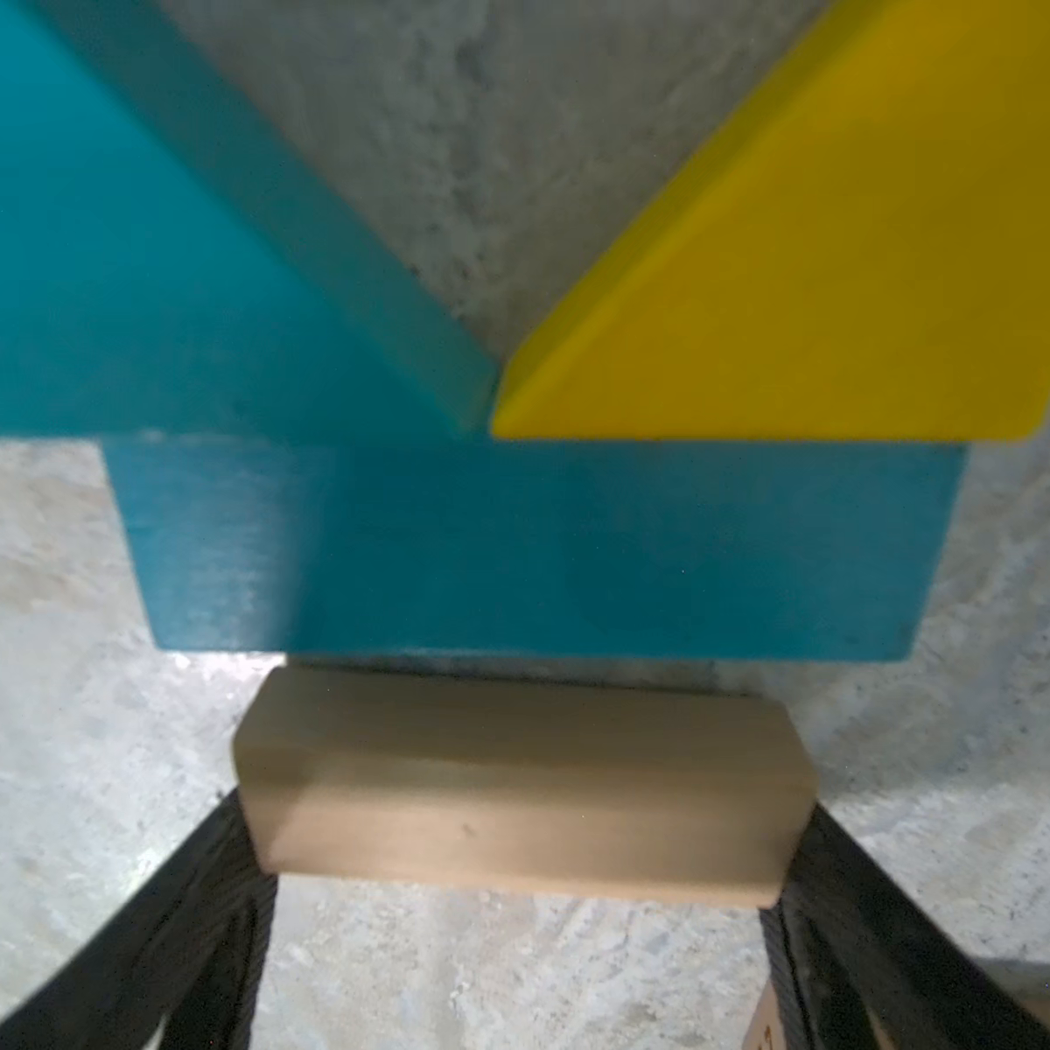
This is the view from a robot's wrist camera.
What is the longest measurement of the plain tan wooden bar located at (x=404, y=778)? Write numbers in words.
seven centimetres
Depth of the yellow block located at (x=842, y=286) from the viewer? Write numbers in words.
five centimetres
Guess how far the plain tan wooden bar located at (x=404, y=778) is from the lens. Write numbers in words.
seven centimetres
